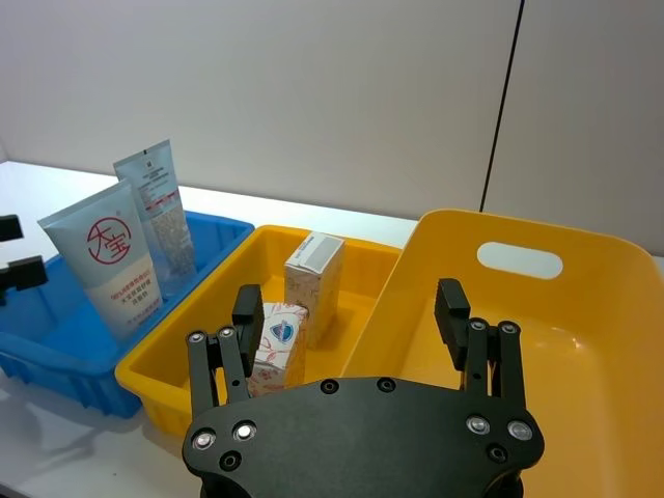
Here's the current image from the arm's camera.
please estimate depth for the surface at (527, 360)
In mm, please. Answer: 404 mm or so.
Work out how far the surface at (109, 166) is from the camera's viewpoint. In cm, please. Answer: Looks like 78.3 cm.
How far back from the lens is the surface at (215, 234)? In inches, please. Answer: Close to 20.1 in.
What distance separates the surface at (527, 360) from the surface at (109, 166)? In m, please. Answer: Somewhere around 0.781 m.
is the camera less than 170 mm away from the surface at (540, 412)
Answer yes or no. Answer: No.
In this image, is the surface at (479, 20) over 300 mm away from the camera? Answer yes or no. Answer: Yes.
